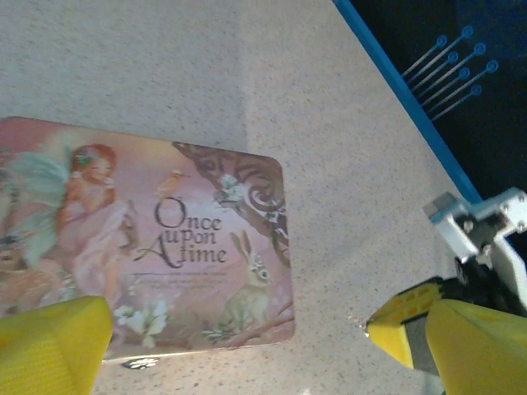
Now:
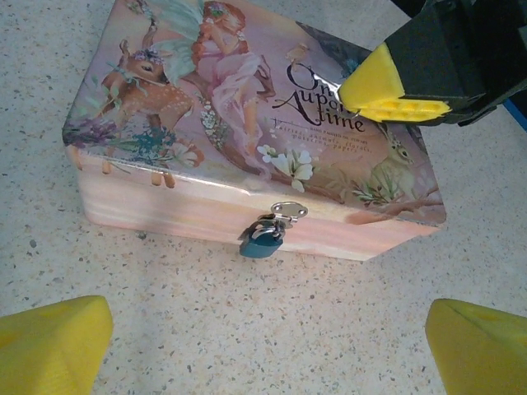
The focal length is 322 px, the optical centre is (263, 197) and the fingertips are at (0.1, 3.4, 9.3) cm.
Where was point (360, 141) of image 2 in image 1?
[219, 273]
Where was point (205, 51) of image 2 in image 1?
[69, 216]
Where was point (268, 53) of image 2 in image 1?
[136, 194]
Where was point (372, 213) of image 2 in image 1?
[219, 349]
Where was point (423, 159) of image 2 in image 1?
[283, 274]
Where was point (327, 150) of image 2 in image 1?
[184, 293]
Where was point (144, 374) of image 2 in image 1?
out of view
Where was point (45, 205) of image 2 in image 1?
out of view
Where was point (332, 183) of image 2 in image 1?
[183, 330]
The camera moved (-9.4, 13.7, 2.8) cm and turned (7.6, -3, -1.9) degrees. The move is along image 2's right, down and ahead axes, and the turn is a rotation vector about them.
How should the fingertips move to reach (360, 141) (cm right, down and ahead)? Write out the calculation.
In image 1: (219, 273)
Lens distortion: small
Without the rotation = (219, 273) rotated by (-7.6, 3, 1.9) degrees = (231, 318)
Shift in y = 318 - 141 = 177 px
Pixels from centre = 318 - 197 = 121 px
Depth = (focal length * move down - pixels from centre * move ahead) / shift = (322 * 13.7 - 121 * 2.8) / 177 = (4411.4 - 338.8) / 177 = 4072.6 / 177 = 23.0 cm
Right of the camera = (x - centre x) * depth / focal length = (360 - 263) * 23.0 / 322 = 6.9 cm
Down from the camera = (y - centre y) * depth / focal length = (141 - 197) * 23.0 / 322 = -4.0 cm
From the fingertips = (right, down, depth) - fingertips = (6.9, -4.0, 23.0) - (0.1, 3.4, 9.3) = (6.8, -7.4, 13.7) cm
Between the fingers? no
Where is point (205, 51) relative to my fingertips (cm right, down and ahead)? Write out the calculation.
In image 1: (69, 216)
Lens distortion: small
Without the rotation = (69, 216) rotated by (-7.6, 3, 1.9) degrees = (87, 252)
Shift in y = 252 - 51 = 201 px
Pixels from centre = 252 - 197 = 55 px
Depth = (focal length * move down - pixels from centre * move ahead) / shift = (322 * 13.7 - 55 * 2.8) / 201 = (4411.4 - 154) / 201 = 4257.4 / 201 = 21.2 cm
Right of the camera = (x - centre x) * depth / focal length = (205 - 263) * 21.2 / 322 = -3.8 cm
Down from the camera = (y - centre y) * depth / focal length = (51 - 197) * 21.2 / 322 = -9.6 cm
From the fingertips = (right, down, depth) - fingertips = (-3.8, -9.6, 21.2) - (0.1, 3.4, 9.3) = (-3.9, -13.0, 11.9) cm
Between the fingers? no
